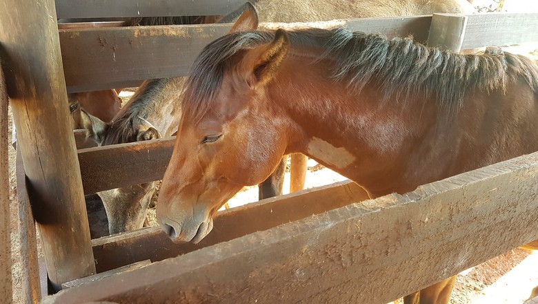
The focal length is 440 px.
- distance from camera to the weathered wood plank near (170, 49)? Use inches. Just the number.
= 58.8
